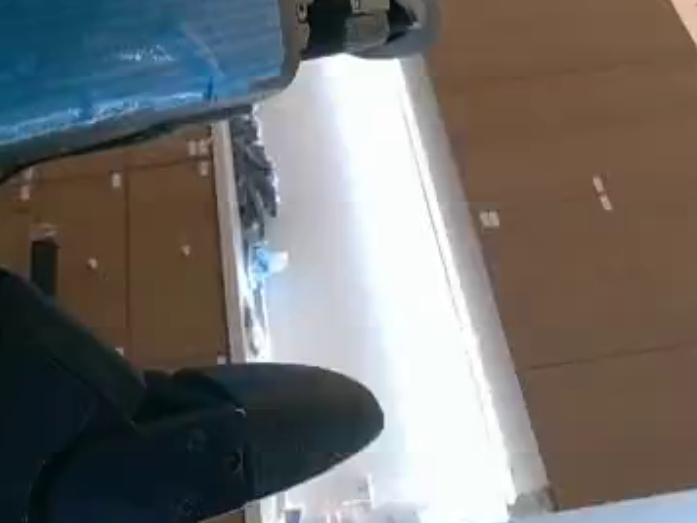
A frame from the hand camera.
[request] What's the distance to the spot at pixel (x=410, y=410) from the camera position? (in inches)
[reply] 80.5 inches
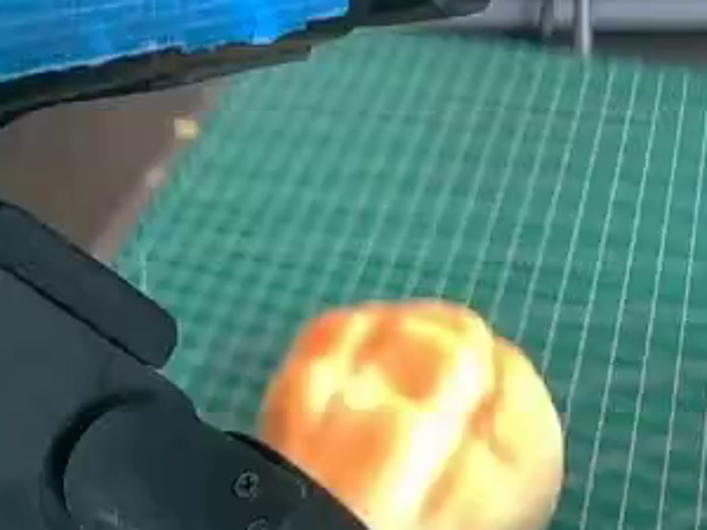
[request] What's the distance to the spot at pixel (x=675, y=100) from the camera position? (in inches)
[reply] 14.6 inches
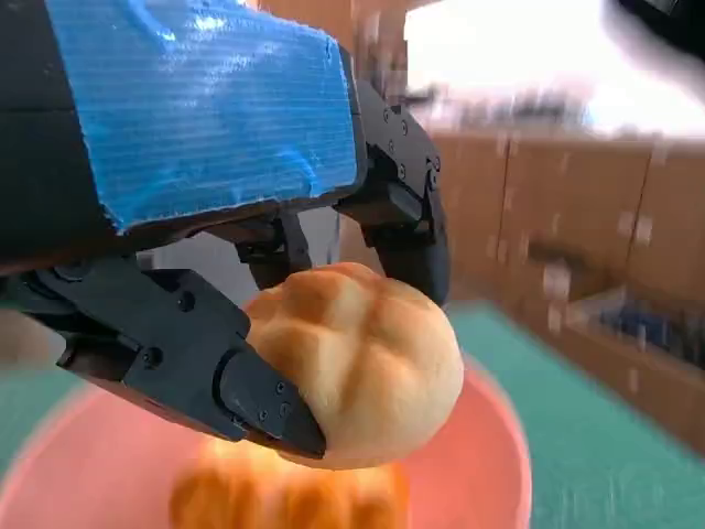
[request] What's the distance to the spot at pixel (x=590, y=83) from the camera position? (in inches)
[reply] 70.4 inches
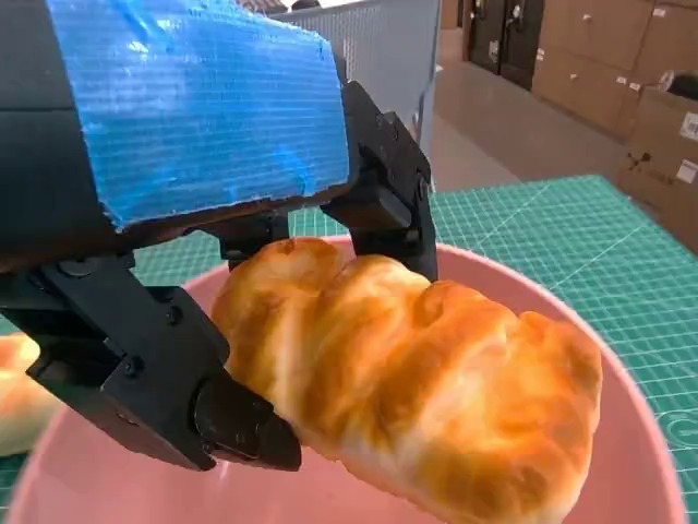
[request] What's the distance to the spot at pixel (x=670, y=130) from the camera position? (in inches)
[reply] 51.4 inches
